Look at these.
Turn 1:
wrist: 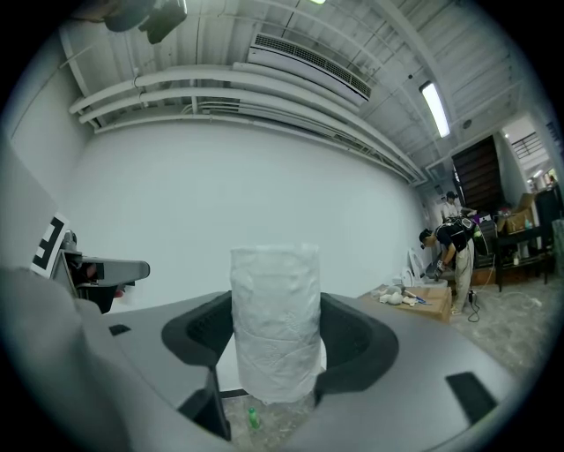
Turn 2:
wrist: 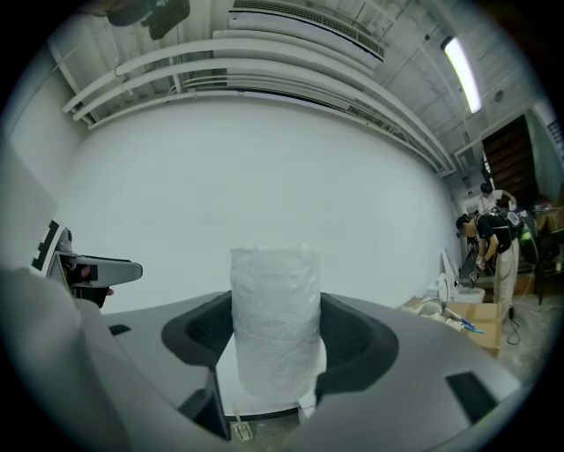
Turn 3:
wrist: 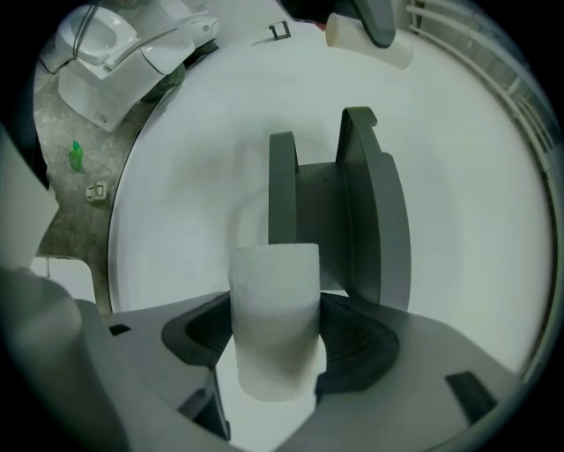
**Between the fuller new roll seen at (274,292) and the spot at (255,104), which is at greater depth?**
The spot at (255,104).

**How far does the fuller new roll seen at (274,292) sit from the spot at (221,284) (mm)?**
175 millimetres.

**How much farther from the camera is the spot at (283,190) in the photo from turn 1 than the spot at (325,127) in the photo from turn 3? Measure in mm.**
948 millimetres.

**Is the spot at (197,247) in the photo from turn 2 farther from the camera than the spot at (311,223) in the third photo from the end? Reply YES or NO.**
NO.

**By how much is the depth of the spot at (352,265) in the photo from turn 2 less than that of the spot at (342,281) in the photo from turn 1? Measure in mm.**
387 millimetres.

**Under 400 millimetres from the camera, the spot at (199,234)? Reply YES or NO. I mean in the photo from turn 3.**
YES.

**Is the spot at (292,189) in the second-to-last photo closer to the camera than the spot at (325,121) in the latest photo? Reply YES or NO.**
NO.

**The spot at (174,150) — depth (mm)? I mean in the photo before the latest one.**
655 millimetres.

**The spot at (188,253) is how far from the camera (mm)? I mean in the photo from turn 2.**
573 millimetres.

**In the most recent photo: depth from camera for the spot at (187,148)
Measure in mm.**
270 millimetres.

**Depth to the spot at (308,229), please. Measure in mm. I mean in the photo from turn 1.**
1142 millimetres.

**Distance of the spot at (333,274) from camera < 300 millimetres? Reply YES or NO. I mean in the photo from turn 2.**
NO.

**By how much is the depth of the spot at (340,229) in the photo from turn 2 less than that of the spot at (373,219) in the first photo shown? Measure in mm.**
770 millimetres.

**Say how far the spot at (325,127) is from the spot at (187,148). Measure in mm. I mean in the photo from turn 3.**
329 millimetres.

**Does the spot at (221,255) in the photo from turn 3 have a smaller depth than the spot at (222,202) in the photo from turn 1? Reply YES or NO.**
YES.

